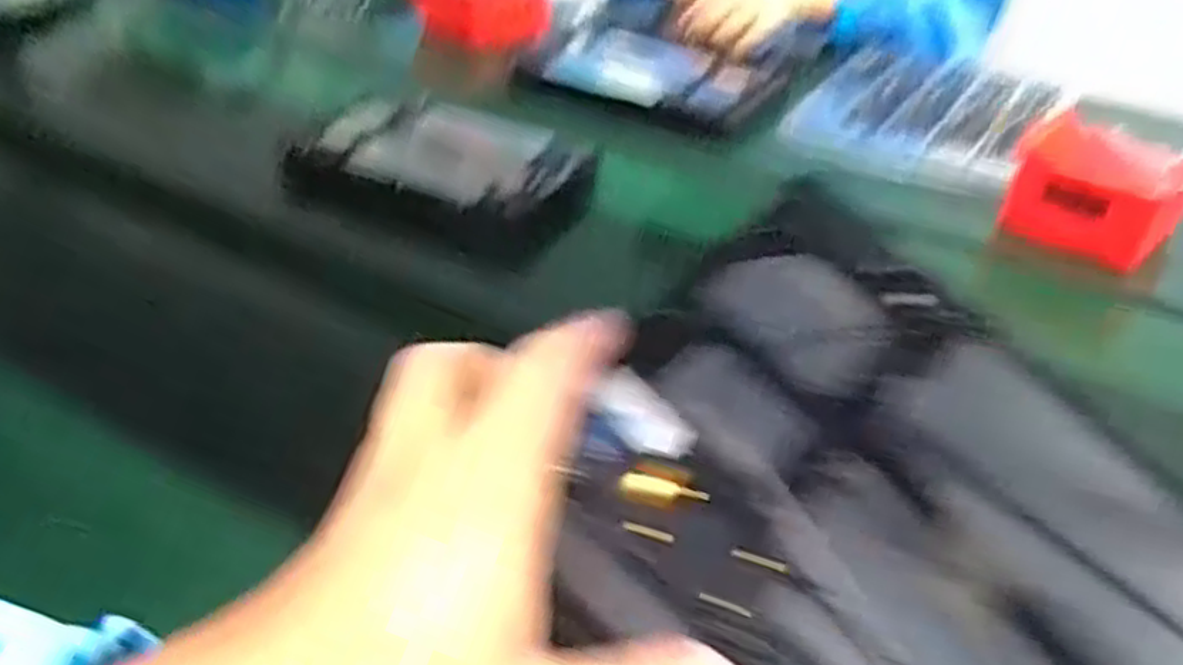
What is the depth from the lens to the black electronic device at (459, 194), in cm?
82.7
